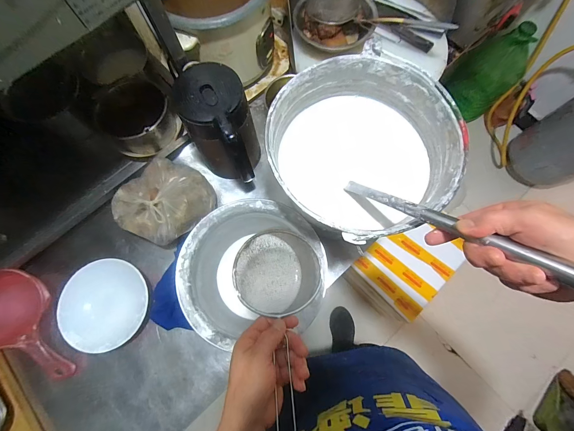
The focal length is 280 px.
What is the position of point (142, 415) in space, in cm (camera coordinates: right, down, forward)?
(-29.7, 40.9, 57.7)

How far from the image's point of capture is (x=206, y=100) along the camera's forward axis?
510 millimetres

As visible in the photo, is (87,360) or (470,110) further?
(470,110)

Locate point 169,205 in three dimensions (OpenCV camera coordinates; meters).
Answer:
(-0.246, -0.021, 0.591)

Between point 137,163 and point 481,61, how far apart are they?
1.481 m

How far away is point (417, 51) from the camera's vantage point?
76.1 cm

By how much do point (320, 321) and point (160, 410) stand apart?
86.1cm

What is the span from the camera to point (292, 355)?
36.9 centimetres

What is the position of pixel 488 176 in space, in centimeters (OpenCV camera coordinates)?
(116.1, -22.6, 162.2)

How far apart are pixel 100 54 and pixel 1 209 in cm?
42.5

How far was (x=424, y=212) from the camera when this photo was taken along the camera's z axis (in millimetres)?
360

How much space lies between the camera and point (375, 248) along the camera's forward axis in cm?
111.2

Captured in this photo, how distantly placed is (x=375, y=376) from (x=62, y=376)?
2.080 ft

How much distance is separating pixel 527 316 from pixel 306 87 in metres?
1.460

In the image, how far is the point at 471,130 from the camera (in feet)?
5.287

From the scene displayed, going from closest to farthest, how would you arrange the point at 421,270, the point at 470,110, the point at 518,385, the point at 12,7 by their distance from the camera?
the point at 12,7 → the point at 421,270 → the point at 518,385 → the point at 470,110

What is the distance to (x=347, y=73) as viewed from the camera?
20.13 inches

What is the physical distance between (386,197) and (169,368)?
56.1cm

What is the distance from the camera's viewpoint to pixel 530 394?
1.219 metres

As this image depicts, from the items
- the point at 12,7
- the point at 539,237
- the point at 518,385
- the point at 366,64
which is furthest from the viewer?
the point at 518,385

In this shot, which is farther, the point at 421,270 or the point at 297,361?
the point at 421,270

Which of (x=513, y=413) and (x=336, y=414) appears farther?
(x=513, y=413)

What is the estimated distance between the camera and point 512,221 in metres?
0.276
